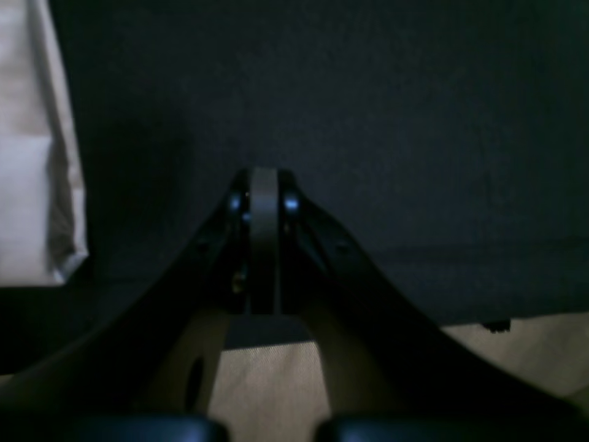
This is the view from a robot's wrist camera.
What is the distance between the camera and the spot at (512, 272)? 23.7 centimeters
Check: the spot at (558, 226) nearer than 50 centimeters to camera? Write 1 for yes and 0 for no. 1
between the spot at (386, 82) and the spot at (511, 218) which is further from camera The spot at (511, 218)
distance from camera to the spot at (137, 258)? 18.5 centimeters
